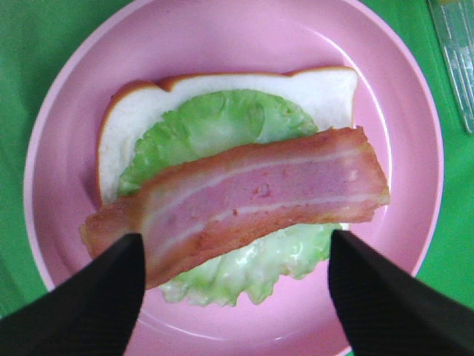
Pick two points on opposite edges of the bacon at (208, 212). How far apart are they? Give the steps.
Actual size ~ 14.2 cm
Edge pixels: (88, 249), (377, 161)
Size in pixels = sqrt((377 - 88)**2 + (249 - 161)**2) = 302 px
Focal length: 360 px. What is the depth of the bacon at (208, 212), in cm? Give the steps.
Depth = focal length * actual size / size in pixels = 360 * 14.2 / 302 = 16.9 cm
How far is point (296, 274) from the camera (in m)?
0.202
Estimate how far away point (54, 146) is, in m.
0.158
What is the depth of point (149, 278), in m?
0.167
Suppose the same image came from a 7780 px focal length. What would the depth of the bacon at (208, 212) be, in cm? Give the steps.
Depth = focal length * actual size / size in pixels = 7780 * 14.2 / 302 = 365.8 cm
